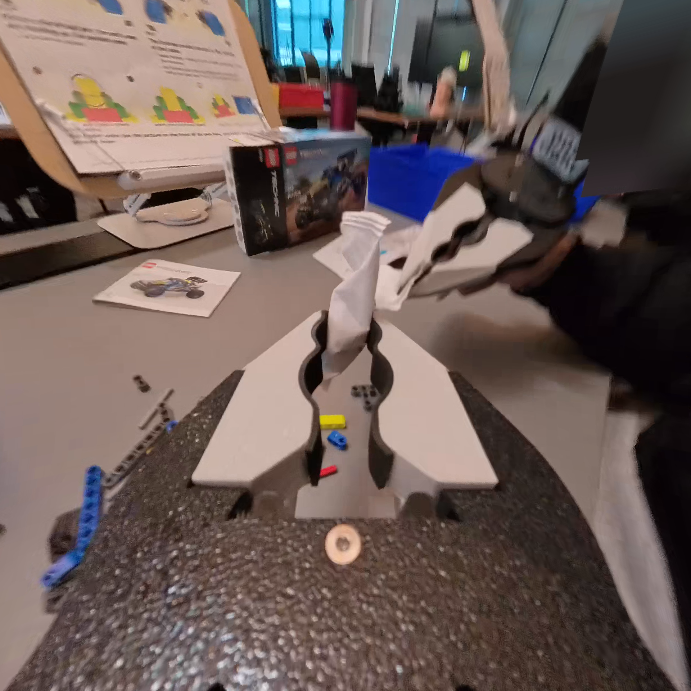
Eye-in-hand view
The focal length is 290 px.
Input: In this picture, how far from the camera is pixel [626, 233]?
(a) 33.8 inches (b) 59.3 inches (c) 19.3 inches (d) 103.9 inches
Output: (a)
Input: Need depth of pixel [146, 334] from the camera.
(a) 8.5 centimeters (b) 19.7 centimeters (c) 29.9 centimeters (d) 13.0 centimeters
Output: (c)
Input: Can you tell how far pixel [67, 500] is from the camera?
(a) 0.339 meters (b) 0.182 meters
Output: (b)
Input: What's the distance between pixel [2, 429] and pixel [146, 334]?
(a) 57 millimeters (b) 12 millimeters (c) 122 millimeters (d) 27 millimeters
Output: (c)
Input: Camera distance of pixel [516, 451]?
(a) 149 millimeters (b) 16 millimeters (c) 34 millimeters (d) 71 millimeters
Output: (d)
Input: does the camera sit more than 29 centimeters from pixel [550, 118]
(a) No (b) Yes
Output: (a)
